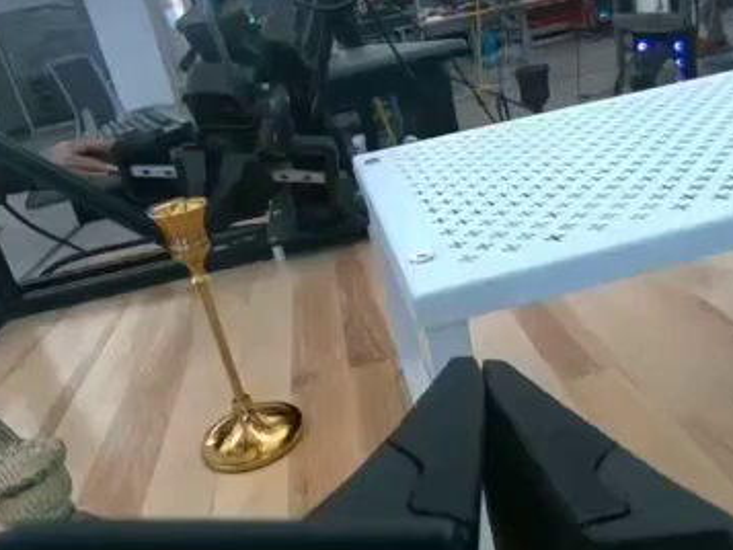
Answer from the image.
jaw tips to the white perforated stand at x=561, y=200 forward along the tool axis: 7 inches
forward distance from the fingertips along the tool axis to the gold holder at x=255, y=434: 10 inches
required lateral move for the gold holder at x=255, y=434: left
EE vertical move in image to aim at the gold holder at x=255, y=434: down
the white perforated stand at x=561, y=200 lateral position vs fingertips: 2 inches to the right
